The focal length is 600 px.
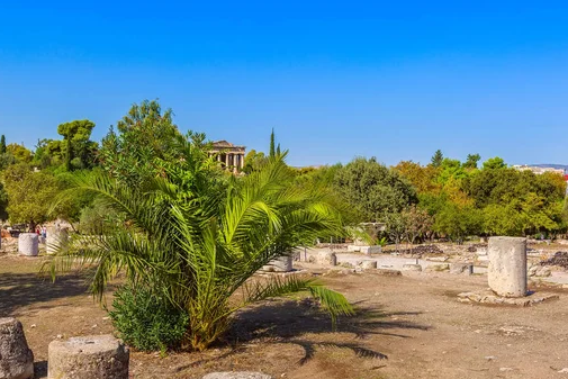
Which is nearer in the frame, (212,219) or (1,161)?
(212,219)

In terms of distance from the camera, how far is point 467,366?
340 inches

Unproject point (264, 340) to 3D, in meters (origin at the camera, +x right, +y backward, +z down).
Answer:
(-0.32, -10.10, 2.53)

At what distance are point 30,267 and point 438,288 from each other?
13.6m

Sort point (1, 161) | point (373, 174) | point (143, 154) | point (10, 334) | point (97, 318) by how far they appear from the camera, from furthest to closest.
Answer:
point (1, 161), point (373, 174), point (97, 318), point (143, 154), point (10, 334)

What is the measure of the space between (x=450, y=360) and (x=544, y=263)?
17555 mm

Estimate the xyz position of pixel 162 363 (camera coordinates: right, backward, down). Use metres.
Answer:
(-1.76, -8.77, 2.53)

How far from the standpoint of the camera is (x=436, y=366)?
8.64 metres

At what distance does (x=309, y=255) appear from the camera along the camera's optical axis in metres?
24.0

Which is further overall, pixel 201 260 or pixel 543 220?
pixel 543 220

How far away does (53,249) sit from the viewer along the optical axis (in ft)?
28.6

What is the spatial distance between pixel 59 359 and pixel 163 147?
4.41m

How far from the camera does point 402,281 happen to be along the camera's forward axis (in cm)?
1748

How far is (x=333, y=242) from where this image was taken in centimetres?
3638

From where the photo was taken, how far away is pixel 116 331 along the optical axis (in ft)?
34.7

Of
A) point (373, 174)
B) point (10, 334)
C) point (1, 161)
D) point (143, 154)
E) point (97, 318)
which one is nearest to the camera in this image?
point (10, 334)

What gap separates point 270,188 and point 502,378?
13.9 ft

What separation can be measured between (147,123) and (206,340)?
4.48m

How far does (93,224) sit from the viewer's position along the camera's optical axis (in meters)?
9.24

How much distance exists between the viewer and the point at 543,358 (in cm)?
897

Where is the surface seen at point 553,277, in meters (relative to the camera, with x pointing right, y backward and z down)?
(8.98, -19.71, 2.92)

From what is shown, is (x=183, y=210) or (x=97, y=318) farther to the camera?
(x=97, y=318)

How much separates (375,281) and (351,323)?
6.27m
